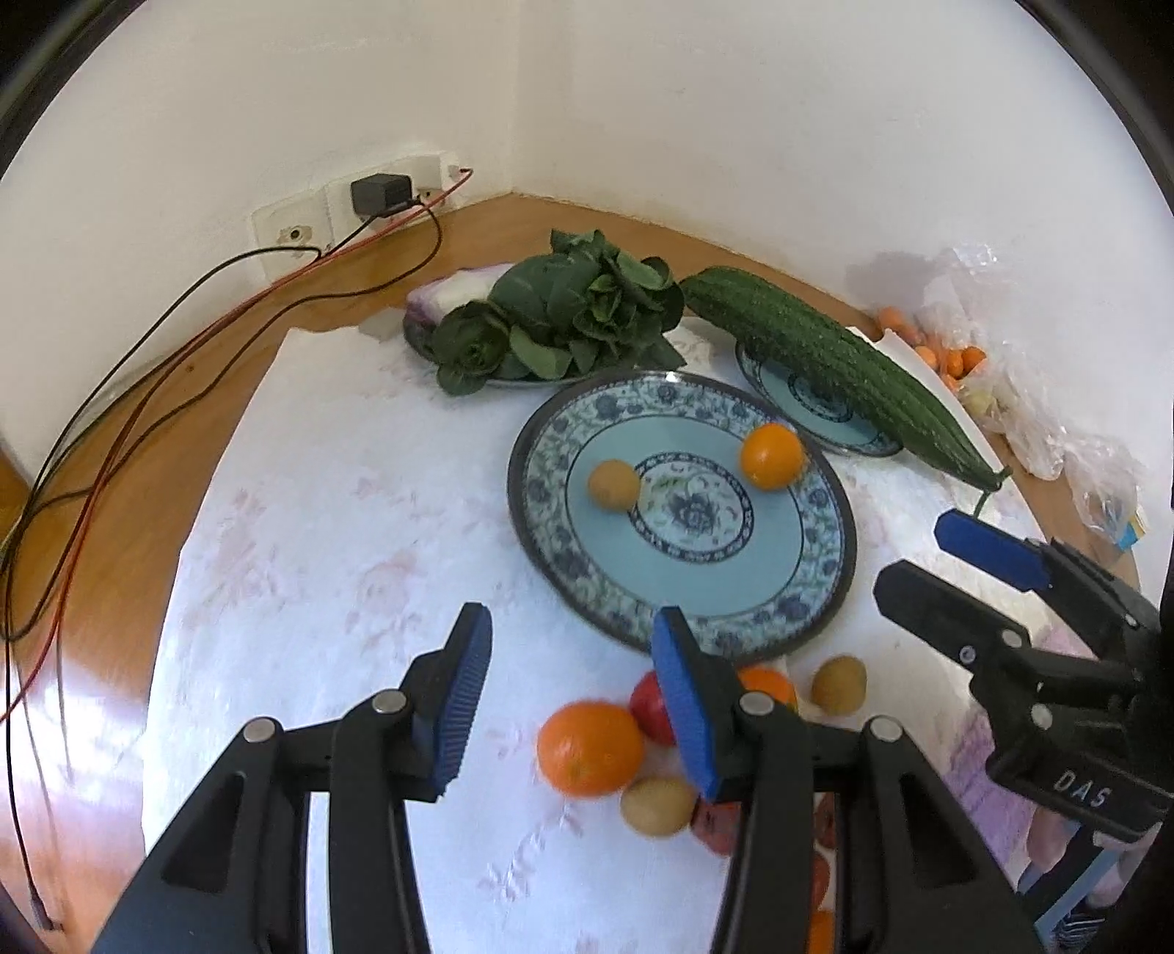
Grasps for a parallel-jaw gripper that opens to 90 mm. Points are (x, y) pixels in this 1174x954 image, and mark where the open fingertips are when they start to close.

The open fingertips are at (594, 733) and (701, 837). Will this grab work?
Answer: No

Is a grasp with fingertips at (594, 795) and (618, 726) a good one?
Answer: No

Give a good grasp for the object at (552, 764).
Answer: [[531, 697], [641, 809]]

